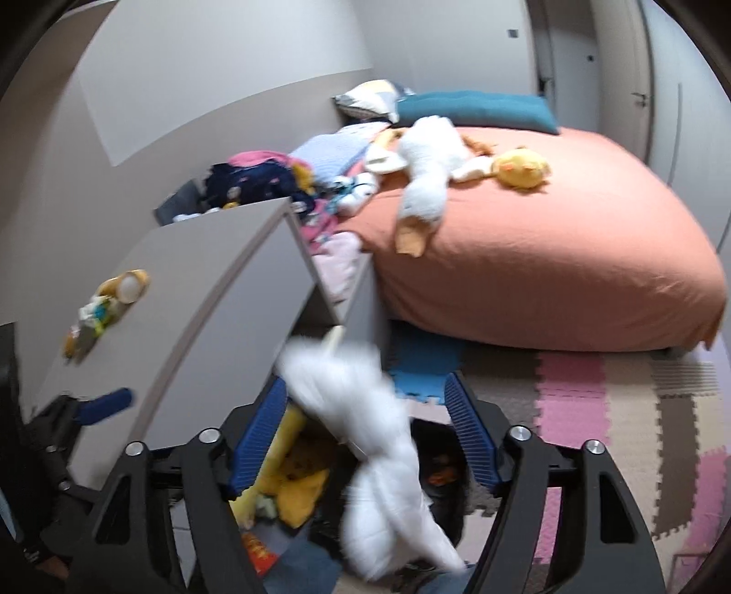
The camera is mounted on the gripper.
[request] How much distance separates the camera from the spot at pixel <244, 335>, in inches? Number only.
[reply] 14
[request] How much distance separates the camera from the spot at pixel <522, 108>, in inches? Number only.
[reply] 49
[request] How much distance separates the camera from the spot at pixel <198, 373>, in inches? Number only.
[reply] 11
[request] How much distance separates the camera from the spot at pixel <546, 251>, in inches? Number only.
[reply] 25
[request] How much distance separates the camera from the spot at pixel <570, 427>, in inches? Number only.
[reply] 27
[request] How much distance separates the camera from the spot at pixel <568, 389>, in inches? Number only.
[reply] 30
